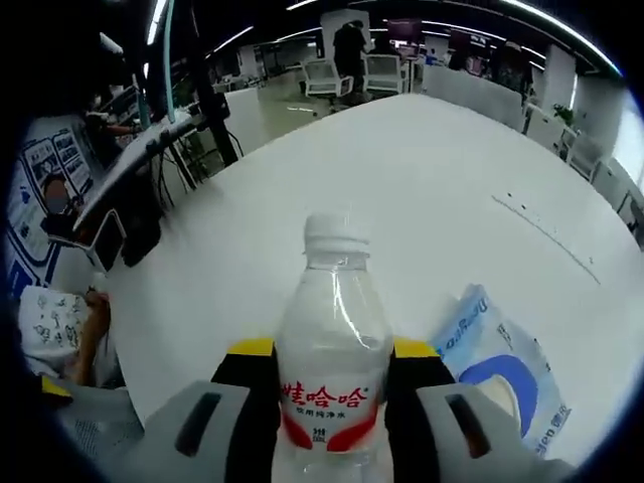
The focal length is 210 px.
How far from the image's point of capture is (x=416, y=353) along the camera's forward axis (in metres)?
0.08

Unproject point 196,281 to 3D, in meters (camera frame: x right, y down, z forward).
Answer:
(-0.166, 0.044, 0.220)

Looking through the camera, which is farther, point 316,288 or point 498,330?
point 498,330

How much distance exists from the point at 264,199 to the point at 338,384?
28.0cm

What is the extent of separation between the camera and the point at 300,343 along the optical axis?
7.4cm

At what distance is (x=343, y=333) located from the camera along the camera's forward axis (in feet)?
0.24

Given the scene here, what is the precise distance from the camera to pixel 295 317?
0.257 feet

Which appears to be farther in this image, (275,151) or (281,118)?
(281,118)

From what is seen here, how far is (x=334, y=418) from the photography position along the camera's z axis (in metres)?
0.07

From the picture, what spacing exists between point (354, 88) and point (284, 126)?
45.51 inches

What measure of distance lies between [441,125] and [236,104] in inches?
63.48

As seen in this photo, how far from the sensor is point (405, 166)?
320 millimetres

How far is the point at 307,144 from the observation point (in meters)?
0.40

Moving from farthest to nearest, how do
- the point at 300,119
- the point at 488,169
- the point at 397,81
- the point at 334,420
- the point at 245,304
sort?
the point at 300,119 → the point at 397,81 → the point at 488,169 → the point at 245,304 → the point at 334,420

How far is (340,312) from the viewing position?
7.6 cm

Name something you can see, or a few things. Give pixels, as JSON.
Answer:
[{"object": "seated person", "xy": [60, 332]}, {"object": "clear water bottle", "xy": [334, 302]}, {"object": "packet", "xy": [501, 370]}]

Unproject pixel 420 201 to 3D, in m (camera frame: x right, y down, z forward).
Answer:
(0.119, -0.059, 0.265)

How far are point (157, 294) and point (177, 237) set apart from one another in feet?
0.33
